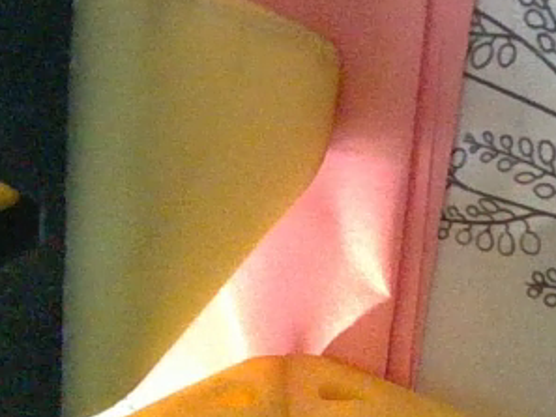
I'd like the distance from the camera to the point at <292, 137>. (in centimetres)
7.2 centimetres, roughly.
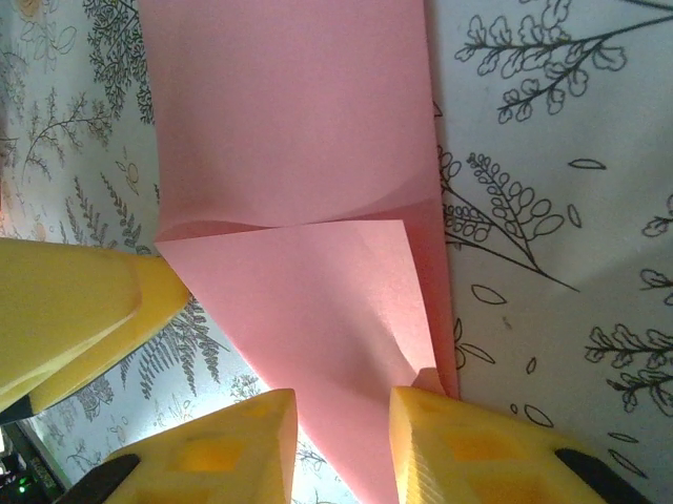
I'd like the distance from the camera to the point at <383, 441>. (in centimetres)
9.8 centimetres, roughly.
